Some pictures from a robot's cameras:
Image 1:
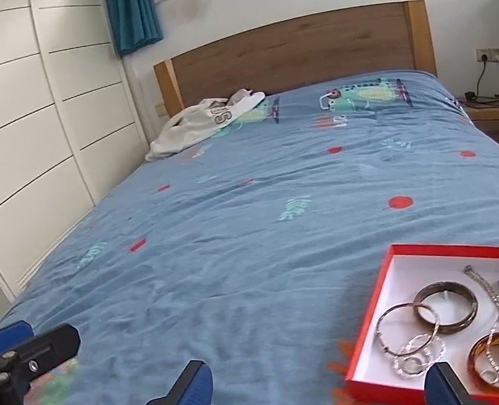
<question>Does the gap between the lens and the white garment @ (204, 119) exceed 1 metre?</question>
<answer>yes</answer>
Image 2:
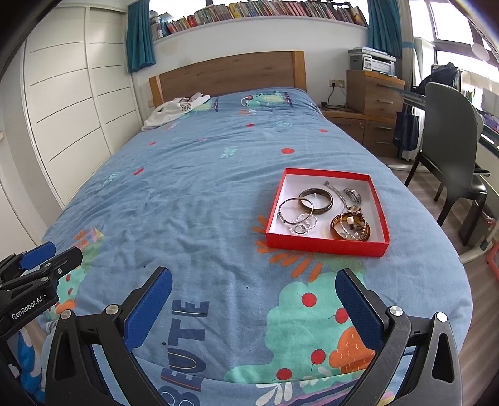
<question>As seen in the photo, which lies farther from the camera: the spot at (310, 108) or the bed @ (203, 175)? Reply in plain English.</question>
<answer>I think the spot at (310, 108).</answer>
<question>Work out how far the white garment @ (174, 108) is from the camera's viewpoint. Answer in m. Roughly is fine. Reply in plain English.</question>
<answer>I'd say 1.3 metres.</answer>
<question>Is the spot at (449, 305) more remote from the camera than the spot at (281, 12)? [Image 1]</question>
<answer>no</answer>
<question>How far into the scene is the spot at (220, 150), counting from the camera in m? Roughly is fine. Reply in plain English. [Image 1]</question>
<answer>Looks like 1.3 metres.</answer>
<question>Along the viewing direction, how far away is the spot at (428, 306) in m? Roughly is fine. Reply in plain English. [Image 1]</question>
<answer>Roughly 0.3 metres from the viewpoint.</answer>
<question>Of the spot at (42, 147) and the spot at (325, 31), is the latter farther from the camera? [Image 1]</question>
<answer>yes</answer>
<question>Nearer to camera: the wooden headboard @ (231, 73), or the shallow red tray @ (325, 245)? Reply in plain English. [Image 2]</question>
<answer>The shallow red tray, by the look of it.</answer>
